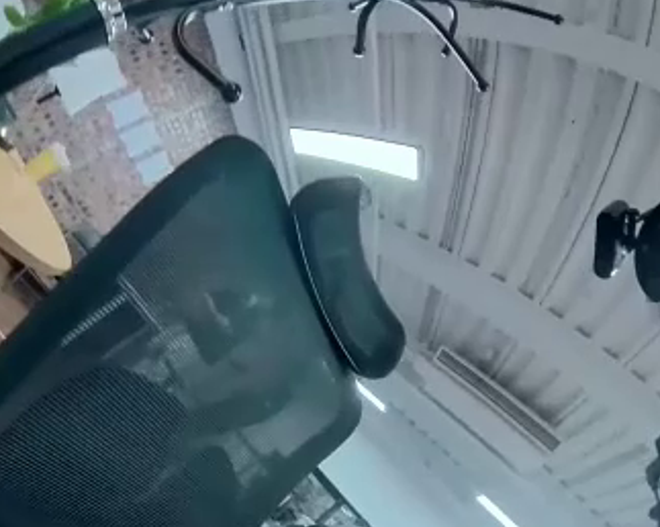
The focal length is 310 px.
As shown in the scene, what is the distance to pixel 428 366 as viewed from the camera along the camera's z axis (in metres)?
2.814

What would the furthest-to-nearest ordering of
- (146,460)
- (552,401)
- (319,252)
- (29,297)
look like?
(552,401)
(29,297)
(319,252)
(146,460)

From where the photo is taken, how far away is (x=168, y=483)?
0.845 feet

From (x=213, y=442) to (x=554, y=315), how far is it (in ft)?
7.966

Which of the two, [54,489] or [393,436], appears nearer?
[54,489]

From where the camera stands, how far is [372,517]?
295.3cm

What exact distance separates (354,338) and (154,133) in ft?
9.184

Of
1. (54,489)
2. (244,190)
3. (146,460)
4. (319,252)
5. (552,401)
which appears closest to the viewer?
(54,489)

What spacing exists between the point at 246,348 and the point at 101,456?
206 mm

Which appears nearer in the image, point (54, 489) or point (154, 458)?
point (54, 489)

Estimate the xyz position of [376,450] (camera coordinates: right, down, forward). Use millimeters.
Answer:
(672, 2380, 3487)

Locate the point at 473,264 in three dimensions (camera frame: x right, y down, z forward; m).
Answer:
(1.131, -0.032, 2.429)

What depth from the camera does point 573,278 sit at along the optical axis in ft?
5.983

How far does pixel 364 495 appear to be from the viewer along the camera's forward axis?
313.9 cm

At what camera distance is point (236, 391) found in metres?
0.344

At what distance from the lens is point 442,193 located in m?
2.392

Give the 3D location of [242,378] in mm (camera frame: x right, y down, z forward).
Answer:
(-109, 140, 352)

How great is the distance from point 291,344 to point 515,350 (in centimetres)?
256.9

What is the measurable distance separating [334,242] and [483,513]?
418.2 cm

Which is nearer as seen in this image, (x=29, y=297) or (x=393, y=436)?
(x=29, y=297)

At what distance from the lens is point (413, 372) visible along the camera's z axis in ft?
10.020

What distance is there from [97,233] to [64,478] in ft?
8.983

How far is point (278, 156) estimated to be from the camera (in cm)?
301.6
